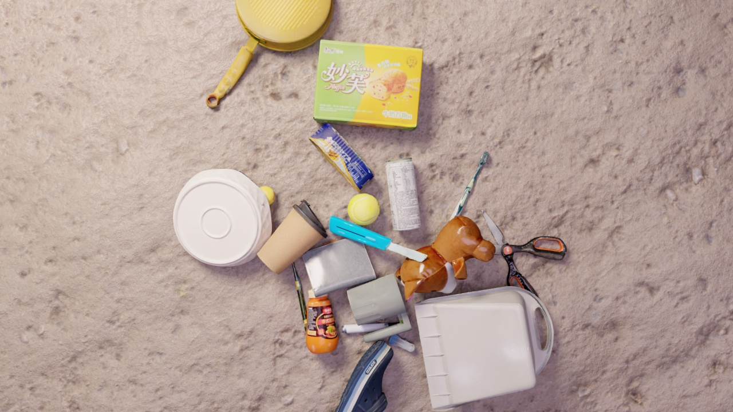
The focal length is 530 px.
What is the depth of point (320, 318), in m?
1.046
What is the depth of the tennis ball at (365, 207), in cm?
107.0
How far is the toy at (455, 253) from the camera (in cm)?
104.6
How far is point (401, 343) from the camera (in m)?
1.096
